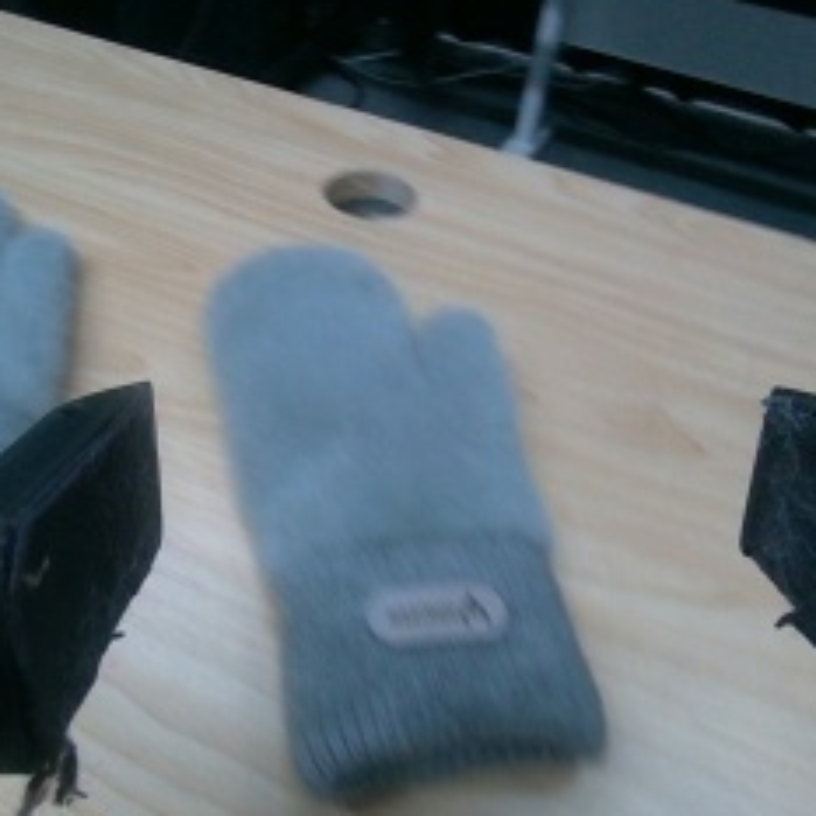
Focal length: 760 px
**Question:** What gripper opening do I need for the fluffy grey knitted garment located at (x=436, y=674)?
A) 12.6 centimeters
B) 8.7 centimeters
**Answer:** B

